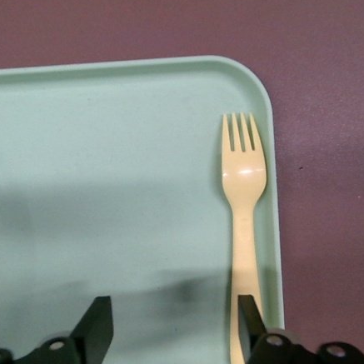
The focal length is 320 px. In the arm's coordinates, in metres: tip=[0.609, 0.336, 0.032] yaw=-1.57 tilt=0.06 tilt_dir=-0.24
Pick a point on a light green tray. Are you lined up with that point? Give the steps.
Light green tray: at (94, 157)
Going straight down, the gripper lands at: (176, 289)
Error right in the image ~ -0.046 m
Error up in the image ~ 0.079 m
Image right, in the arm's axes = (cos(yaw), sin(yaw)) = (cos(-1.57), sin(-1.57)) = (0.001, -1.000)
Image up, in the arm's axes = (-sin(yaw), cos(yaw)) = (1.000, 0.001)
Move = error right * image right + error up * image up = -0.046 * (0.001, -1.000) + 0.079 * (1.000, 0.001) = (0.079, 0.046) m
Target = tip + move = (0.609, 0.336) + (0.079, 0.046) = (0.688, 0.382) m
Distance to move = sqrt(0.079**2 + 0.046**2) = 0.091 m
Lined up (within 0.02 m)? 0.091 >= 0.02, so no
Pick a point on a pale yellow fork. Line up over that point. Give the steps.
Pale yellow fork: at (242, 199)
Going straight down, the gripper lands at: (176, 289)
Error right in the image ~ 0.039 m
Error up in the image ~ 0.054 m
Image right, in the arm's axes = (cos(yaw), sin(yaw)) = (cos(-1.57), sin(-1.57)) = (0.001, -1.000)
Image up, in the arm's axes = (-sin(yaw), cos(yaw)) = (1.000, 0.001)
Move = error right * image right + error up * image up = 0.039 * (0.001, -1.000) + 0.054 * (1.000, 0.001) = (0.054, -0.039) m
Target = tip + move = (0.609, 0.336) + (0.054, -0.039) = (0.663, 0.297) m
Distance to move = sqrt(0.054**2 + (-0.039)**2) = 0.067 m
Lined up before the move (within 0.02 m)? 0.067 >= 0.02, so no
